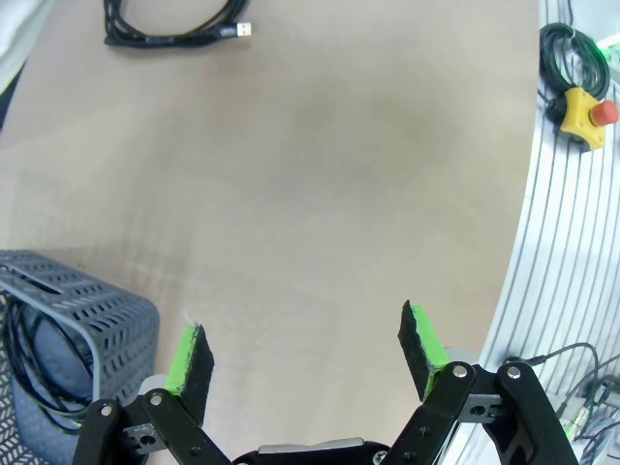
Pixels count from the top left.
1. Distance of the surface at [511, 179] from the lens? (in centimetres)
Looks like 30.5 centimetres.
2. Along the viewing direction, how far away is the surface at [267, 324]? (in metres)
I'd say 0.306 metres.
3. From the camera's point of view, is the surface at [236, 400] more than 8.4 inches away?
Yep.
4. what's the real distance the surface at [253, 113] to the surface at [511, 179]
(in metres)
I'd say 0.255 metres.
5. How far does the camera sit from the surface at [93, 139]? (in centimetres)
It's roughly 30.0 centimetres from the lens.
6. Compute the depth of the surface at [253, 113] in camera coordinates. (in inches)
Somewhere near 11.9 inches.
